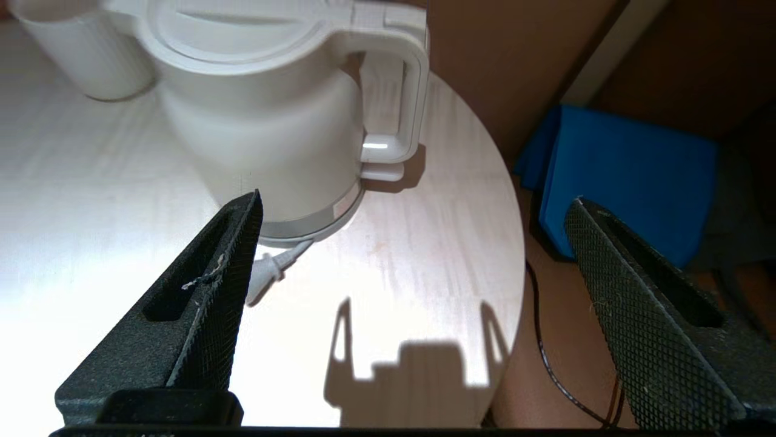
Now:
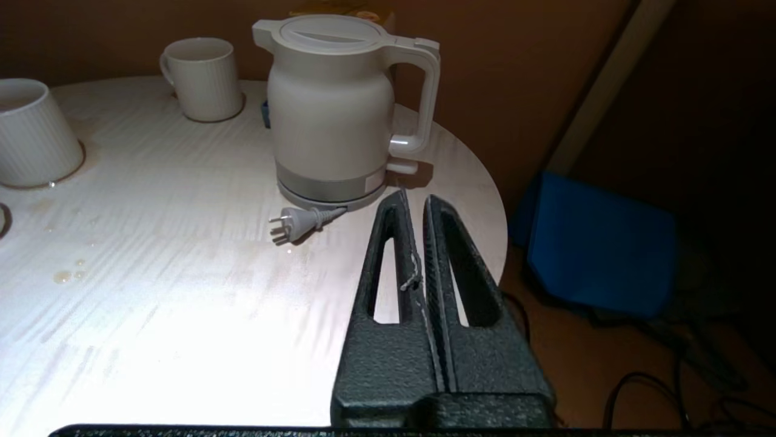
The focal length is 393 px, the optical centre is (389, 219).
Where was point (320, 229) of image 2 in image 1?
[281, 277]
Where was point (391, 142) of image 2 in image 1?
[365, 146]
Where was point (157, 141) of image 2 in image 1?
[49, 141]
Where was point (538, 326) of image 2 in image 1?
[546, 286]
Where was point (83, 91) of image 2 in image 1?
out of view
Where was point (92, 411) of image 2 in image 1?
out of view
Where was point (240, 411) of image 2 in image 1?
out of view
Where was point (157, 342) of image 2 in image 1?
out of view
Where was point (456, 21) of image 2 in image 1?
out of view
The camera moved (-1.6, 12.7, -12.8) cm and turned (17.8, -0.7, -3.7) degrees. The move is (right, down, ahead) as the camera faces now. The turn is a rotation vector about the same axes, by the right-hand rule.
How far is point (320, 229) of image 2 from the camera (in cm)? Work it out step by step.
In image 1: (281, 277)
Lens distortion: small
With the camera's turn undone = (281, 277) rotated by (-17.8, 0.7, 3.7) degrees = (268, 404)
Parallax in y = 404 − 229 = 175 px
Pixels from centre = 404 − 219 = 185 px
Depth = (focal length × move down − pixels from centre × move ahead) / parallax = (393 × 12.7 − 185 × (-12.8)) / 175 = (4991.1 − (-2368)) / 175 = 7359.1 / 175 = 42.1 cm
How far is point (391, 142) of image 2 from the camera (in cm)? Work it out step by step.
In image 1: (365, 146)
Lens distortion: small
With the camera's turn undone = (365, 146) rotated by (-17.8, 0.7, 3.7) degrees = (371, 268)
Parallax in y = 268 − 142 = 126 px
Pixels from centre = 268 − 219 = 49 px
Depth = (focal length × move down − pixels from centre × move ahead) / parallax = (393 × 12.7 − 49 × (-12.8)) / 126 = (4991.1 − (-627.2)) / 126 = 5618.3 / 126 = 44.6 cm
